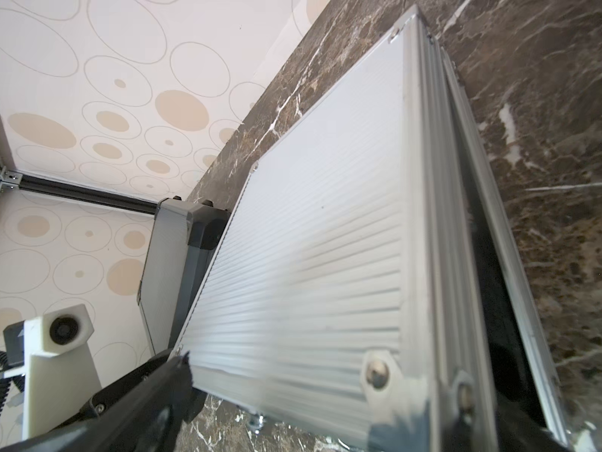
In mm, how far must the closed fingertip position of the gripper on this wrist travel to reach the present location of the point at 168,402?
49

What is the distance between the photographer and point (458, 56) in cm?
18.8

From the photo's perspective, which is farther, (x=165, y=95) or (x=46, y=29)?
(x=165, y=95)

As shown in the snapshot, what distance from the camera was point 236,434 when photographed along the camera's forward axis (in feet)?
1.125

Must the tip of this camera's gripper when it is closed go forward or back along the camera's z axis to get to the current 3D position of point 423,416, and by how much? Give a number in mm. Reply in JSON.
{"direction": "back", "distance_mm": 39}

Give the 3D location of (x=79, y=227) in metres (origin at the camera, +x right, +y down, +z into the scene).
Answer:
(-0.644, 0.004, 0.766)

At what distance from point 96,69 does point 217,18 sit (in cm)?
24.9

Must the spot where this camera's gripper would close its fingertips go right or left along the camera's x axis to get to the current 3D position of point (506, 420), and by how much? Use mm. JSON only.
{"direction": "right", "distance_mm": 46}

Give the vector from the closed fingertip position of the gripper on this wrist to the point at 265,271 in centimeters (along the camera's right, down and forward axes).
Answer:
(-2.6, -2.4, 6.2)

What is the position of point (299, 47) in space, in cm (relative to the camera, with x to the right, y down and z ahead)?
(-0.1, -26.2, 39.6)

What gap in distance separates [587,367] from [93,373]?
1.096ft

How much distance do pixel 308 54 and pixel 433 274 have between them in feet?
1.274

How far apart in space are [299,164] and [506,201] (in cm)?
14.1

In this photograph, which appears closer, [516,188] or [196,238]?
[516,188]

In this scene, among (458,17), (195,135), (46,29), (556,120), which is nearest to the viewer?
(556,120)

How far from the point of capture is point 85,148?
25.31 inches

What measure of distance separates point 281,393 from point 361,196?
83mm

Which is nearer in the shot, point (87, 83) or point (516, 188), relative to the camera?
point (516, 188)

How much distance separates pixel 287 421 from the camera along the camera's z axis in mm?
93

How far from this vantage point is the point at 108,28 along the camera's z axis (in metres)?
0.412

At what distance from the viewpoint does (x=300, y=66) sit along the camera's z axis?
1.254 ft

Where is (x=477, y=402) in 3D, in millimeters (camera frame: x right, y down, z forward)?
(46, 42, 63)

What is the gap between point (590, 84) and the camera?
128 mm

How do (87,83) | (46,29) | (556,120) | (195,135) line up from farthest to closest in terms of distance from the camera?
(195,135) → (87,83) → (46,29) → (556,120)

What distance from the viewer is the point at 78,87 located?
49.9 centimetres

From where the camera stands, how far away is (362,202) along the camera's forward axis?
0.111 metres
